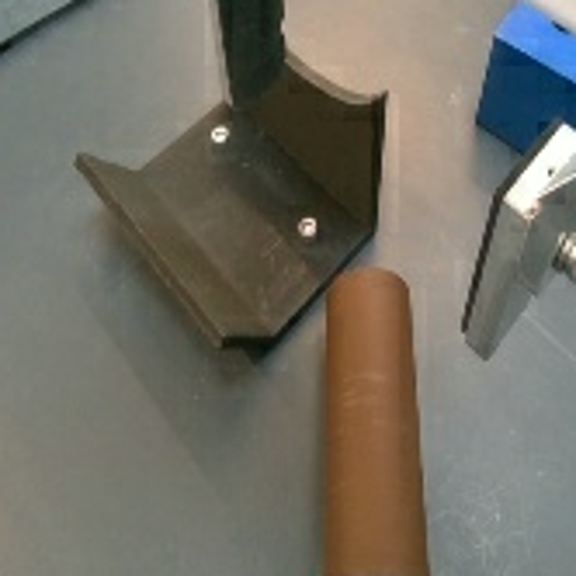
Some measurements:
(1) closer to camera: the surface at <272, 432> or the surface at <192, 67>?
A: the surface at <192, 67>
B: the surface at <272, 432>
Solution: B
(2) Please tell me the depth of the surface at <418, 78> as seen from the camera.
A: 14.0 inches
B: 8.3 inches
C: 3.0 inches
D: 5.0 inches
Solution: A
(3) The surface at <418, 78> and the surface at <251, 418>: distance?
A: 14.3 inches
B: 25.1 inches
C: 44.0 inches
D: 8.2 inches
Solution: D
(4) what depth is the surface at <345, 473> at
A: 8.1 inches
B: 4.8 inches
Solution: A
(5) Judging from the image, how far is the surface at <272, 432> from the surface at <567, 53>?
A: 4.5 inches
B: 8.6 inches
Solution: B
(6) How far back from the lens is the surface at <251, 418>?
A: 16.9 inches
B: 10.2 inches
Solution: B
(7) which of the surface at <567, 53> and the surface at <119, 26> does the camera see from farther away
A: the surface at <119, 26>
B: the surface at <567, 53>
Solution: A
